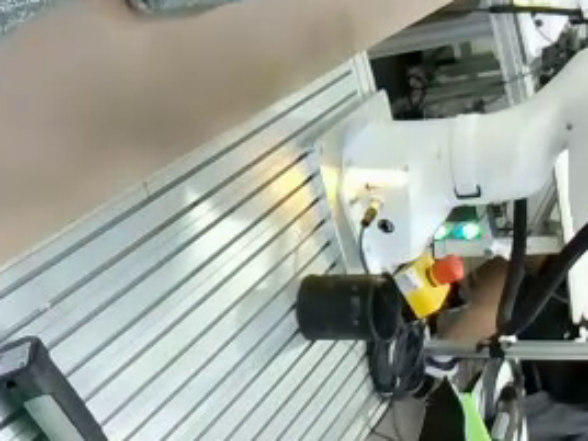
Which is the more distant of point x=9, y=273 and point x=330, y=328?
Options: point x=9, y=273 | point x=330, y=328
point x=330, y=328
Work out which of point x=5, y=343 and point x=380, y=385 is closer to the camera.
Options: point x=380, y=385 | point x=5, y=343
point x=5, y=343
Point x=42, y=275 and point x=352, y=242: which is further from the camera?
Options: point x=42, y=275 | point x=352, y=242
point x=352, y=242
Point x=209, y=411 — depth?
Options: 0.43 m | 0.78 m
0.78 m
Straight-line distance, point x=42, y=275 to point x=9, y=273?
0.03 m
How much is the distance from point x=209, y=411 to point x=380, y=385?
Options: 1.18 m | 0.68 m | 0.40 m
0.40 m
